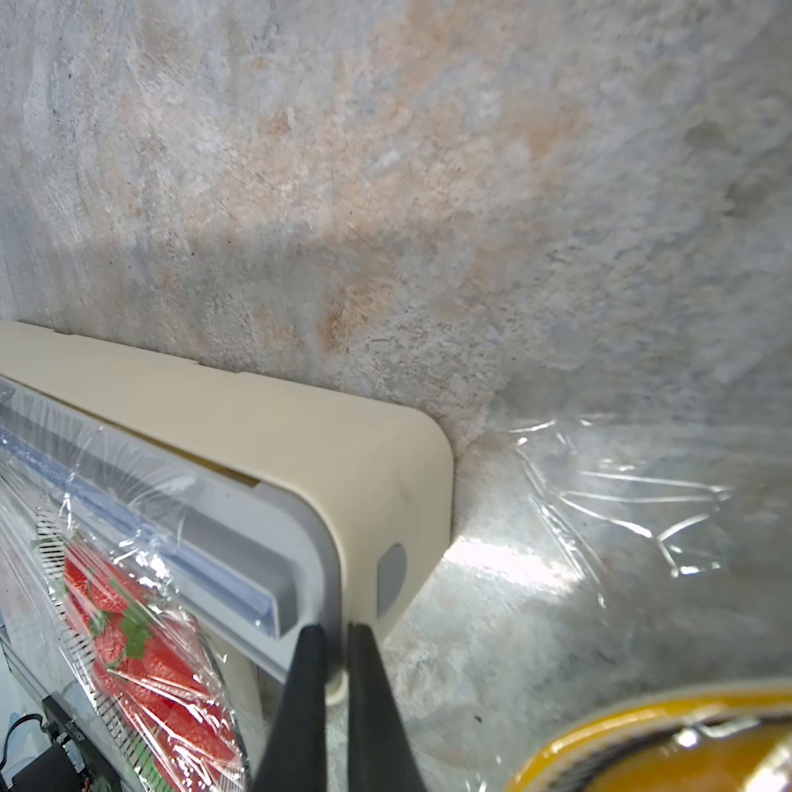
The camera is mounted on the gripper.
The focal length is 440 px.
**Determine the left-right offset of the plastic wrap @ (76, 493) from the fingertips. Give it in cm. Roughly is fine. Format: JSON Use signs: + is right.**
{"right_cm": -9}

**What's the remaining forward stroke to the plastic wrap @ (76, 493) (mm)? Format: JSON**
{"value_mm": 55}

